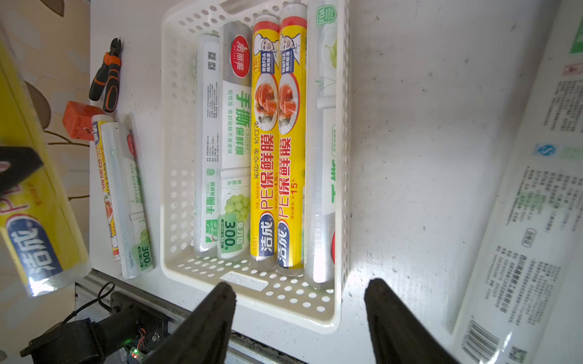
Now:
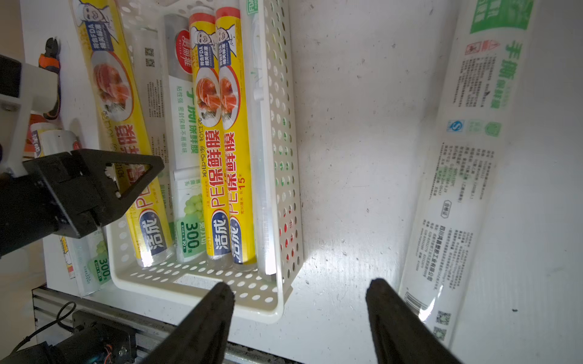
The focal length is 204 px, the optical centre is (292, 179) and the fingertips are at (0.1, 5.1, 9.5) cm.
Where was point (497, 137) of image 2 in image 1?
out of view
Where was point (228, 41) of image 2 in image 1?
[292, 49]
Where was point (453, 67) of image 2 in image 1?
[543, 88]
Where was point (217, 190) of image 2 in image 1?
[267, 193]
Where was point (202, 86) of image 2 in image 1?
[262, 91]
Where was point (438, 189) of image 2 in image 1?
[519, 215]
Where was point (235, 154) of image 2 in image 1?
[290, 159]
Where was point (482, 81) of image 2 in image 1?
[582, 105]
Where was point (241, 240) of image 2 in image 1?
[289, 245]
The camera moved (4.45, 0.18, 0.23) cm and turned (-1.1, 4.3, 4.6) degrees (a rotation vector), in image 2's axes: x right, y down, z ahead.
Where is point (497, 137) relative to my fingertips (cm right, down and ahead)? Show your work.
In image 1: out of view, so can't triangulate
Depth ≈ 15.1 cm
Right of the camera ≈ 15.2 cm
Down from the camera ≈ -2.9 cm
From the fingertips = (right, down, depth) − fingertips = (15.2, -2.9, 15.1) − (0.1, 5.1, 9.5) = (15.1, -8.0, 5.6) cm
If I closed now, would that point be between the fingertips? no
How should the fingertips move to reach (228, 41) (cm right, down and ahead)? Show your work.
In image 1: (292, 49)
Lens distortion: small
With the camera's turn undone = (292, 49) rotated by (1.1, -4.3, -4.6) degrees = (266, 44)
Parallax in x = 266 − 228 = 38 px
Pixels from centre = 266 − 292 = -26 px
Depth = (focal length × move right − pixels from centre × move ahead) ÷ parallax = (204 × 4.45 − (-26) × 0.23) ÷ 38 = (907.8 − (-5.98)) ÷ 38 = 913.78 ÷ 38 = 24.0 cm
Right of the camera ≈ -7.7 cm
Down from the camera ≈ -15.2 cm
From the fingertips = (right, down, depth) − fingertips = (-7.7, -15.2, 24.0) − (0.1, 5.1, 9.5) = (-7.8, -20.3, 14.5) cm
If I closed now, would that point be between the fingertips? no
